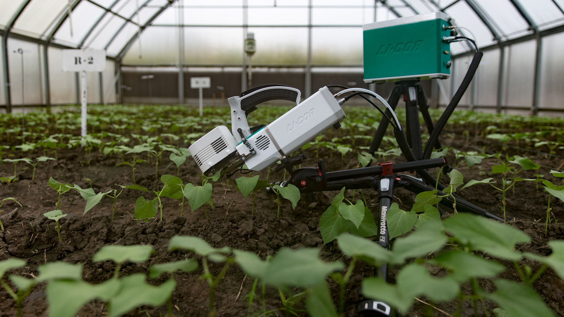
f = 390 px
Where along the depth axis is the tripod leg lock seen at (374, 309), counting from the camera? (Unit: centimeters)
71.7
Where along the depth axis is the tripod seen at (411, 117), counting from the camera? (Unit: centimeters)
138.3
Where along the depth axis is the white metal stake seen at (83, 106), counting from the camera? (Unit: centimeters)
234.6
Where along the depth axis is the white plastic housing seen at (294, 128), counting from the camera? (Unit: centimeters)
102.5
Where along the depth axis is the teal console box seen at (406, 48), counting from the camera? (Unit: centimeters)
128.1
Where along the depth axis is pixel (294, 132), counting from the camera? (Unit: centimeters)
102.6
